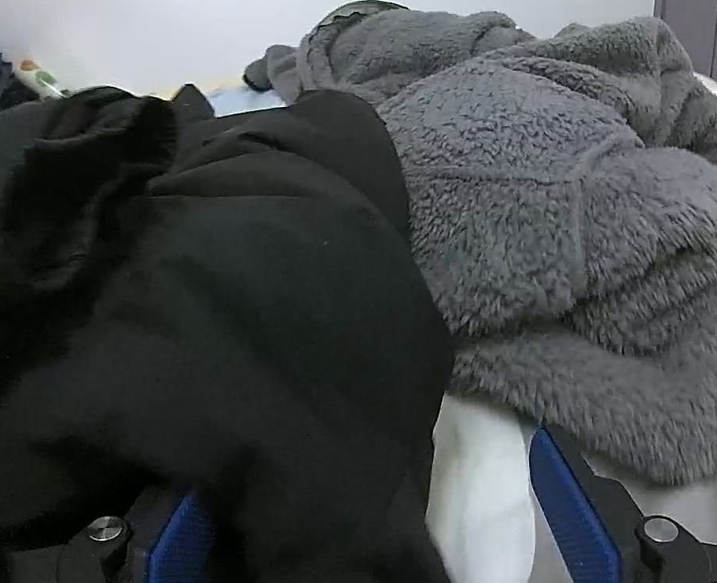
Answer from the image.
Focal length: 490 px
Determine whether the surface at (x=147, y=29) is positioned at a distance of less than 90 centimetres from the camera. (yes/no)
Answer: no
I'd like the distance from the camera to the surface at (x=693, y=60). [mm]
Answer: approximately 1173 millimetres
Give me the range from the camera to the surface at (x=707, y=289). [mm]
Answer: approximately 156 millimetres
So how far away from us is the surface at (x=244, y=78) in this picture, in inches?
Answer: approximately 26.1 inches
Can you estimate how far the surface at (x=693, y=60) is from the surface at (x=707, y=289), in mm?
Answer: approximately 1595 millimetres
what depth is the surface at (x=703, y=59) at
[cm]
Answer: approximately 112.0 centimetres
